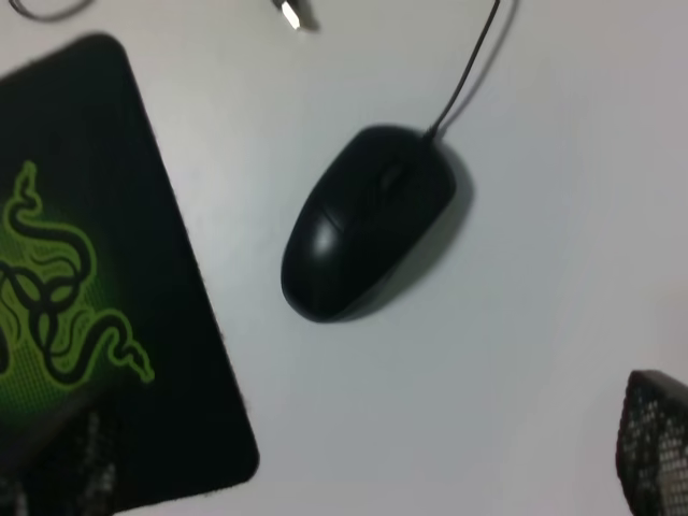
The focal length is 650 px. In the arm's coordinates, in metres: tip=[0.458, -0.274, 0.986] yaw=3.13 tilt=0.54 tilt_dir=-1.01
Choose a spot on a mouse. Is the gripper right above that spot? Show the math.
Mouse: at (366, 220)
Going straight down, the gripper lands at: (473, 338)
Error right in the picture: about -0.047 m
Error up in the picture: about 0.058 m
Picture right, in the arm's axes = (cos(yaw), sin(yaw)) = (cos(3.13), sin(3.13)) = (-1.000, 0.012)
Picture up, in the arm's axes = (-sin(yaw), cos(yaw)) = (-0.012, -1.000)
Move = error right * picture right + error up * picture up = -0.047 * (-1.000, 0.012) + 0.058 * (-0.012, -1.000) = (0.046, -0.059) m
New position = tip + move = (0.458, -0.274) + (0.046, -0.059) = (0.504, -0.333) m
Distance to move = sqrt(0.046^2 + (-0.059)^2) = 0.075 m
Lined up (within 0.02 m)? 0.075 >= 0.02, so no
